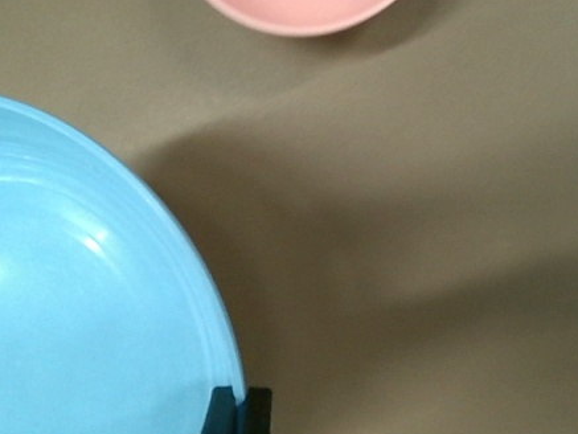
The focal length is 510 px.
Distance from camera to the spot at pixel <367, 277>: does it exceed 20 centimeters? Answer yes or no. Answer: yes
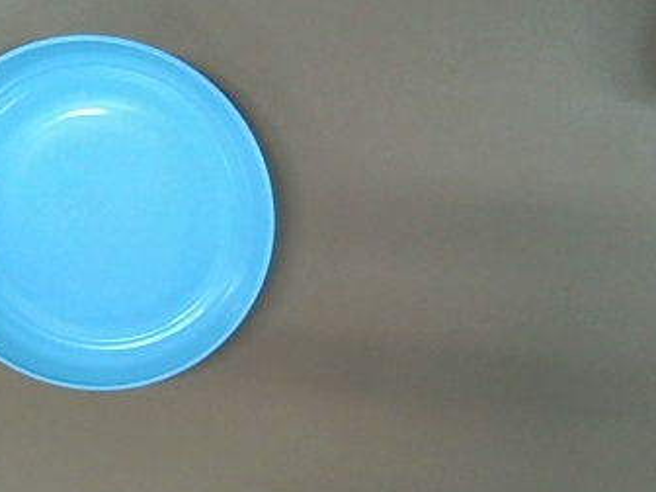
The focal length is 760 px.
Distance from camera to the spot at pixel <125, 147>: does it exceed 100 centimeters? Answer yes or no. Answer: no
